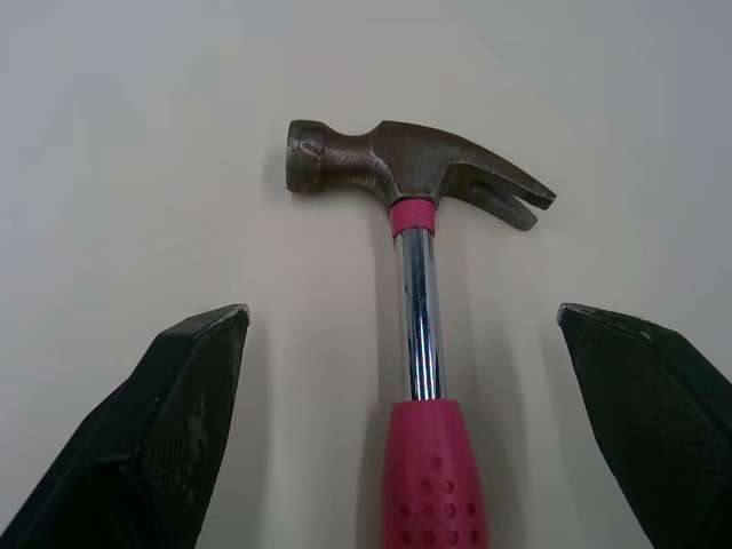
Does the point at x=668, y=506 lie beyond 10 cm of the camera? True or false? False.
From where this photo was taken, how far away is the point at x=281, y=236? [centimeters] 12.5 cm.
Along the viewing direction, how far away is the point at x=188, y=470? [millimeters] 67 mm.
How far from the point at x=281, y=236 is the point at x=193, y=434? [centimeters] 6.6 cm.
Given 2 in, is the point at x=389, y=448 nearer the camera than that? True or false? False.
